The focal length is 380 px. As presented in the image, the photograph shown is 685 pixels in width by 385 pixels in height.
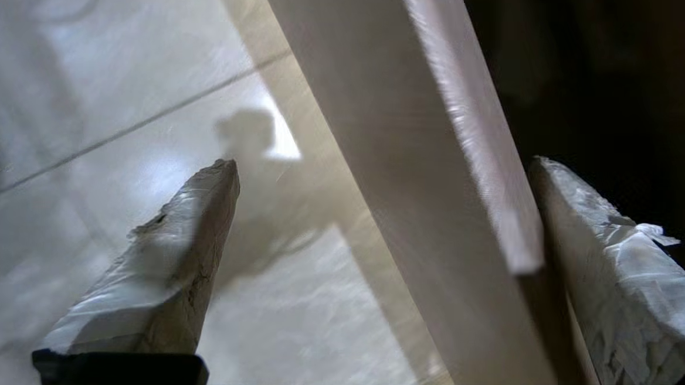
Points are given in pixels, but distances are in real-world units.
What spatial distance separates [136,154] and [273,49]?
224mm

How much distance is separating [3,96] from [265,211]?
34.8 centimetres

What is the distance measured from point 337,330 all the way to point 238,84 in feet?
1.275

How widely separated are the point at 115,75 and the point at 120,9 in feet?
0.256

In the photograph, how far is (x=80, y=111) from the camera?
483 millimetres

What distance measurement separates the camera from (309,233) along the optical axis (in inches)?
21.39

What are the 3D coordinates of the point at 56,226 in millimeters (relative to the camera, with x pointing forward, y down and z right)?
(519, 46, -388)

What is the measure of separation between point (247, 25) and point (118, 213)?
11.87 inches

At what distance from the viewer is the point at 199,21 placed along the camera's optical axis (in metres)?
0.472

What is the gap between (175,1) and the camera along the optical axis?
1.524 ft

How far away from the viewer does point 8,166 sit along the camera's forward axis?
0.494 metres

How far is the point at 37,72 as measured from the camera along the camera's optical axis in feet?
1.540

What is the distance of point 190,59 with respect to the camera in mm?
480

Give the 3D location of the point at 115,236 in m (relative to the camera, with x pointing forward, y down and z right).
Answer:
(0.522, 0.060, -0.309)

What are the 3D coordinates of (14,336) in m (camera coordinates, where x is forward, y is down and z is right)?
(0.550, 0.206, -0.470)

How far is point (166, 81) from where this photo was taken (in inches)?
19.01

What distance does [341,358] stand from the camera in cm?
60.1

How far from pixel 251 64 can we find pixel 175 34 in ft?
0.320
